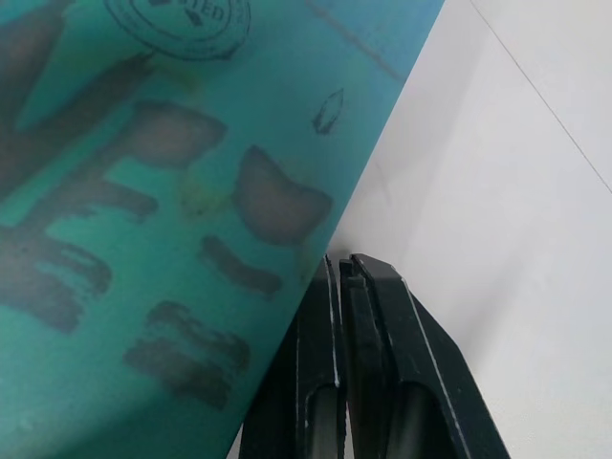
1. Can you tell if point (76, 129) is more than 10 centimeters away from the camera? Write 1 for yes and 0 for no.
0
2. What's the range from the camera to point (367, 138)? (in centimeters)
Roughly 7.8 centimeters from the viewpoint.
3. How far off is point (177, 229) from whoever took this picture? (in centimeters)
Roughly 6.1 centimeters from the viewpoint.
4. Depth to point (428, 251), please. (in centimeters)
The camera is 11.3 centimeters from point (428, 251).
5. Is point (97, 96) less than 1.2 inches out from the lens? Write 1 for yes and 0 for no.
0
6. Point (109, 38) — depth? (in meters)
About 0.066 meters from the camera.
